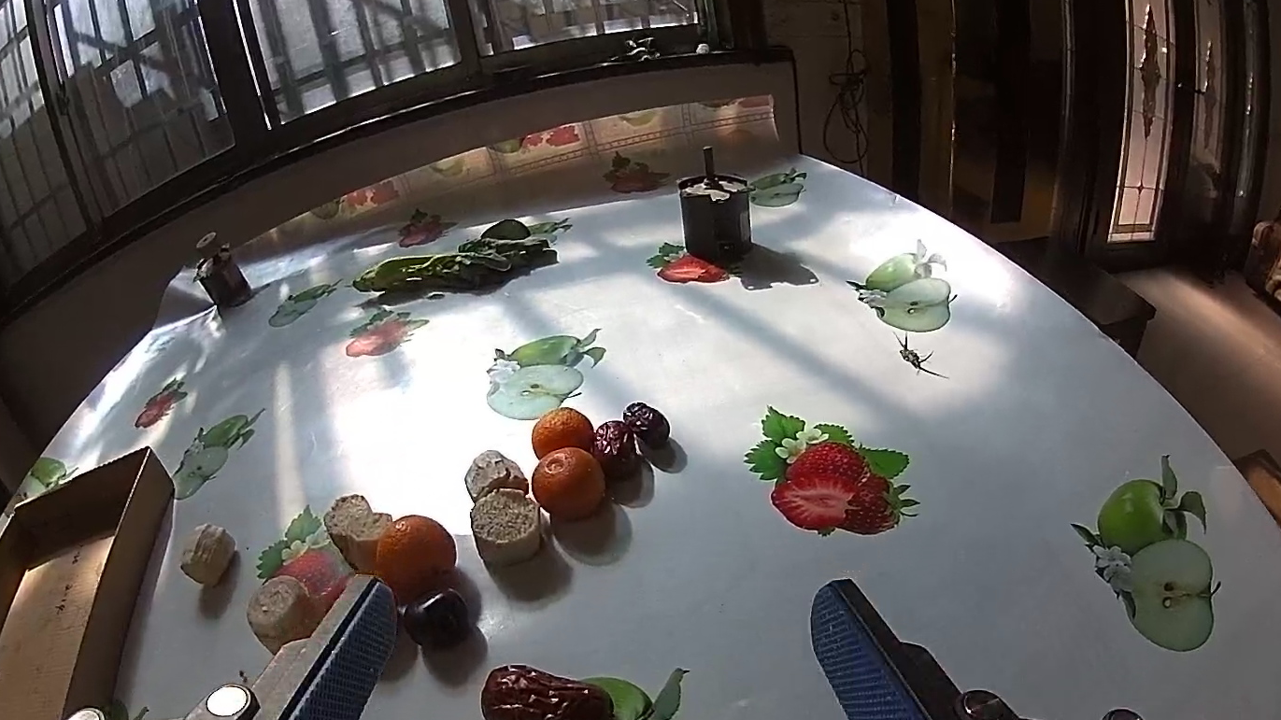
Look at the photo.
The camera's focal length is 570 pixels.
If a sonar at the camera pinged, whose echo would come back first, the orange fruit at column 569, row 485 or the wrinkled dark red date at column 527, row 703? The wrinkled dark red date.
Does the wrinkled dark red date fall short of being as close to the camera as the orange fruit at column 569, row 485? No.
